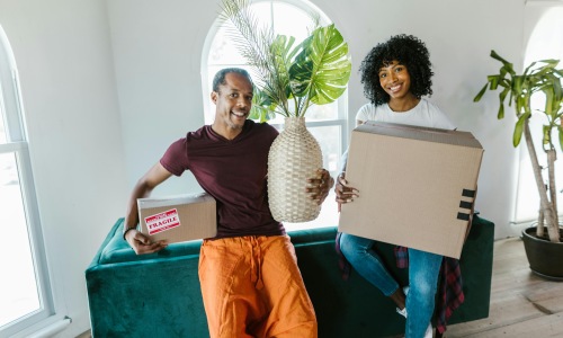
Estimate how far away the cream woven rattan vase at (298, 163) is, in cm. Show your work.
Endpoints: (295, 117), (295, 222)
Actual span ≈ 38.0 cm
Span in the image = 222 - 117 = 105 px
Focal length ≈ 360 px
Distance = focal length · actual span / span in the image = 360 · 38.0 / 105 = 130.3 cm
